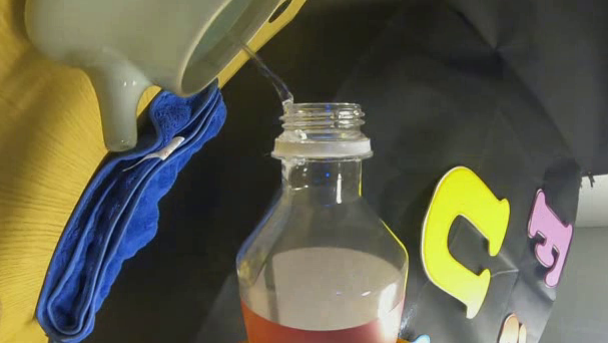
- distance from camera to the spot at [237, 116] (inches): 20.8
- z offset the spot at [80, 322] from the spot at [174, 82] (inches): 5.0
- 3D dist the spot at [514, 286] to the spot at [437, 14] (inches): 34.9
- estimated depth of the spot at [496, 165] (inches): 25.7
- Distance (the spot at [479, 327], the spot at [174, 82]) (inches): 37.0
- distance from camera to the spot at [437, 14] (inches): 21.9
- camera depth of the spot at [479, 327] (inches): 27.0
